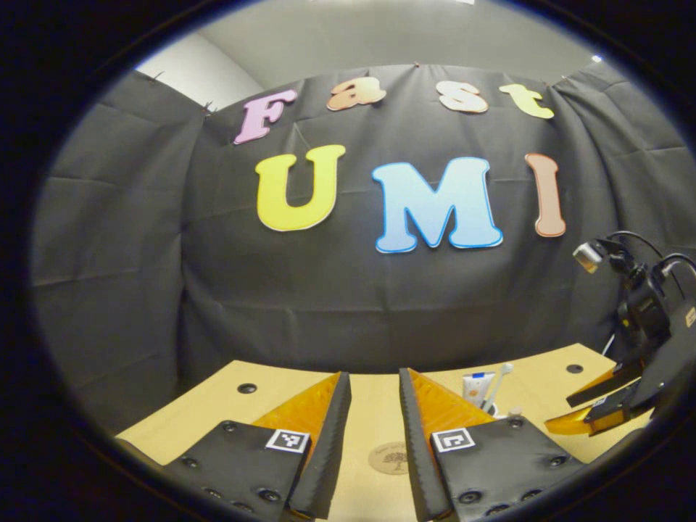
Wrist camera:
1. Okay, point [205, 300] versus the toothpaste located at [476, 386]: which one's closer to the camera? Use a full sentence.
In this photo, of point [205, 300] and the toothpaste located at [476, 386], the one closer to the camera is the toothpaste located at [476, 386].
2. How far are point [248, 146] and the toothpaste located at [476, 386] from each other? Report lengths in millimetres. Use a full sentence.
As the crow flies, point [248, 146] to the toothpaste located at [476, 386] is 1197 mm.
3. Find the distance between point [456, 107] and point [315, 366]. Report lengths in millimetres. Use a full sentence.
The actual distance between point [456, 107] and point [315, 366] is close to 1304 mm.
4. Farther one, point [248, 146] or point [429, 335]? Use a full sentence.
Out of point [248, 146] and point [429, 335], the one further from the camera is point [248, 146].
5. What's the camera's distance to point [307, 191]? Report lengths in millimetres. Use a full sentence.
Point [307, 191] has a depth from the camera of 798 mm.
